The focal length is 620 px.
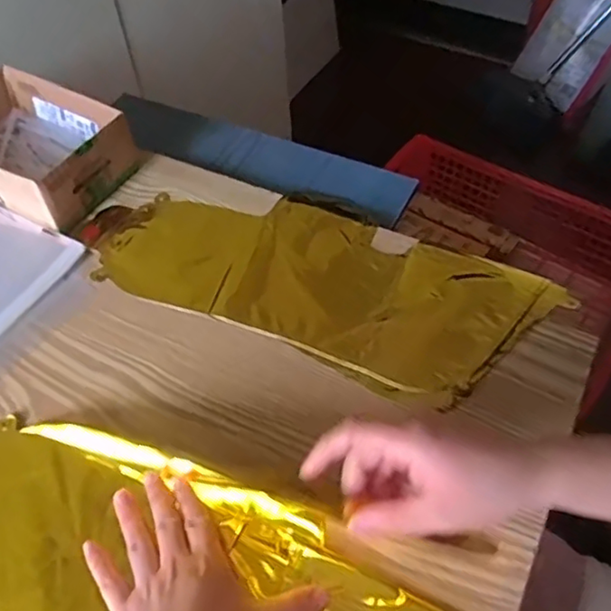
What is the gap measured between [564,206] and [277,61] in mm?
945

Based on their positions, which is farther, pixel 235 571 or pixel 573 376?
pixel 573 376

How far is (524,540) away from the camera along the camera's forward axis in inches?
16.64

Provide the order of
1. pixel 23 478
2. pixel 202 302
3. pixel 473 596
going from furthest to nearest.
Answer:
pixel 202 302
pixel 23 478
pixel 473 596

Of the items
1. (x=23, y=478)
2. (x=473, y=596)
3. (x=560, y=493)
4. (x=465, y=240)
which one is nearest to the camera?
(x=560, y=493)

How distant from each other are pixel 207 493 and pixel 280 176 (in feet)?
1.332

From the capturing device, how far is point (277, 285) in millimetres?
573

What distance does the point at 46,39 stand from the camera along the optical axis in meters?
0.954

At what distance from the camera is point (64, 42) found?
96.1 cm

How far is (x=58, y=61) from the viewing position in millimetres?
977

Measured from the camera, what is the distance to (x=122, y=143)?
634 millimetres

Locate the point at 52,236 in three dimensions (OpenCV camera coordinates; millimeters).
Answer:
(-249, -68, 610)

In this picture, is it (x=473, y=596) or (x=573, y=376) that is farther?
(x=573, y=376)

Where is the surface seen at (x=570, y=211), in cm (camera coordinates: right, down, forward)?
(44.0, -15.5, 102.8)

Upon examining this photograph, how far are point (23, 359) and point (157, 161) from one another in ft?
0.853

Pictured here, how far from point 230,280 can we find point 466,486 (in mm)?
310

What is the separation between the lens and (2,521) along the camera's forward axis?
444mm

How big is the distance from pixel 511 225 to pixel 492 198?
0.065 m

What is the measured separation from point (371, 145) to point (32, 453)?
2144mm

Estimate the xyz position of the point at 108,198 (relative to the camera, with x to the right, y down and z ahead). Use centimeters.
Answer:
(-20.6, -11.2, 64.8)

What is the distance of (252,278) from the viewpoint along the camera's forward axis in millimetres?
579

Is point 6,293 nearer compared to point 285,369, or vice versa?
point 285,369

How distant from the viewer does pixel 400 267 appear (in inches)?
22.31
